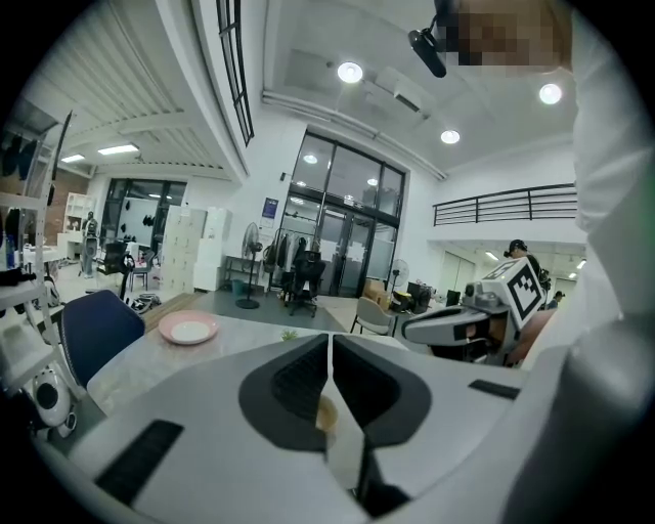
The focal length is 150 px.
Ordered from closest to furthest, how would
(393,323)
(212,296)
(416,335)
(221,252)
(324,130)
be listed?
1. (416,335)
2. (393,323)
3. (212,296)
4. (221,252)
5. (324,130)

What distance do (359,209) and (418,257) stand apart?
2547 millimetres

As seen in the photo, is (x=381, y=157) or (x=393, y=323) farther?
(x=381, y=157)

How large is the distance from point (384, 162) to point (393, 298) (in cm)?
439.0

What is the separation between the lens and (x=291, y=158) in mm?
3432

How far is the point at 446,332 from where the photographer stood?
0.151 metres

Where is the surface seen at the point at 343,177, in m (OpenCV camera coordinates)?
(0.356, -2.433, 4.148)

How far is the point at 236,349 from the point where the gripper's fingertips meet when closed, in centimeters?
59.4

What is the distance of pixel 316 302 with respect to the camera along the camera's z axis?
11.445ft

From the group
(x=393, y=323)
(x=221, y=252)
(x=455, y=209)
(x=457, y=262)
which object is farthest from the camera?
(x=457, y=262)

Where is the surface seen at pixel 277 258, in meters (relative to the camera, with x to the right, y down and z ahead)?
(-1.184, -0.074, 3.351)

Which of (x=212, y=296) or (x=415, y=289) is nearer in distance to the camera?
(x=212, y=296)

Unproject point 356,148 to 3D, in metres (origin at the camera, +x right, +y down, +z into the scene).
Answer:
(0.799, -3.524, 4.182)

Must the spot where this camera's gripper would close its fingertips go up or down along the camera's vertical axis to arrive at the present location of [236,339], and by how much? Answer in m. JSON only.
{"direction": "down", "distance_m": 0.270}

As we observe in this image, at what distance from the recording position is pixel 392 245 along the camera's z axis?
15.904ft

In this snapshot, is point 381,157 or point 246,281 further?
point 381,157

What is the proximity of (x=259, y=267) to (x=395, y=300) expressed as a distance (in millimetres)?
3652

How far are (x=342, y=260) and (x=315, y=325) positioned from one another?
2.340 m

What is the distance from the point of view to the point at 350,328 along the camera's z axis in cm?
250.3

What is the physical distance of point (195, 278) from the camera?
8.248 feet

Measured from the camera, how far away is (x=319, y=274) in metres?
2.766

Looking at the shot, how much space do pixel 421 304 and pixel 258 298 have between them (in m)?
4.324

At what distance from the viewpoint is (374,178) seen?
4.485m

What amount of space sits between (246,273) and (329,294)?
2.211 m

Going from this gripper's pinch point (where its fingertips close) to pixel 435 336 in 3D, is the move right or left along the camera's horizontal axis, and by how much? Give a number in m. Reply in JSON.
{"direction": "right", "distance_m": 0.119}

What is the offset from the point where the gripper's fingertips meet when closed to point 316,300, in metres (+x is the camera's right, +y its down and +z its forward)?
(-0.352, 0.883, 3.561)

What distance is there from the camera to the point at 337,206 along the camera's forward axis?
13.563 feet
